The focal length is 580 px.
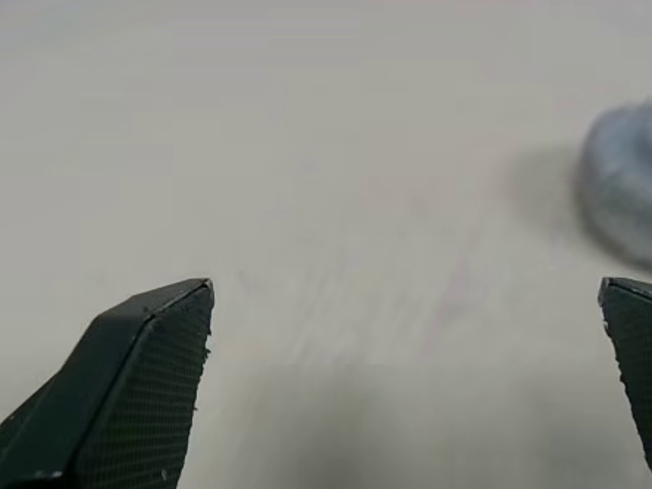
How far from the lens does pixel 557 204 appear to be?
23.3cm

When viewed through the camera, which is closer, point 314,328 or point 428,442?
point 428,442

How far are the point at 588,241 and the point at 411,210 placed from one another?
70 mm

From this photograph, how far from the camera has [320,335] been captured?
189 millimetres

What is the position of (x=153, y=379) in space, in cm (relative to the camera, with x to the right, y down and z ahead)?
(-2.2, 1.7, 7.5)

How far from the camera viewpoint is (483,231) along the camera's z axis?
22.3cm

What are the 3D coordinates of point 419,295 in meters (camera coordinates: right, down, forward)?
(0.032, 0.018, 0.197)

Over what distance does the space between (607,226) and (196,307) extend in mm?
167

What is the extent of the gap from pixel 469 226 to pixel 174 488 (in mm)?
169

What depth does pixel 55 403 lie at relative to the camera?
64 mm

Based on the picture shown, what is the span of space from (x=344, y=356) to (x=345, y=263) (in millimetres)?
46

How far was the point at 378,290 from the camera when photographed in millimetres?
203

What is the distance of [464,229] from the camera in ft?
0.74

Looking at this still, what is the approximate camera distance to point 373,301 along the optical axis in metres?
0.20

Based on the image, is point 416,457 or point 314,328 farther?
point 314,328

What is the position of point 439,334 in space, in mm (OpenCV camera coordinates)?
(36, 29, 182)

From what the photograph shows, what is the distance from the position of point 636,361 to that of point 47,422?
0.08 m

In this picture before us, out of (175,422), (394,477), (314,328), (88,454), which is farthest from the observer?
(314,328)

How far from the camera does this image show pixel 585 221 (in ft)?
0.74

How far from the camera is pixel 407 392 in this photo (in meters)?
0.16

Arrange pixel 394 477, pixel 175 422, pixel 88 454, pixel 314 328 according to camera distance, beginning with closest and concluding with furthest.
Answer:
pixel 88 454 < pixel 175 422 < pixel 394 477 < pixel 314 328

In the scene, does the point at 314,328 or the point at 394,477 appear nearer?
the point at 394,477
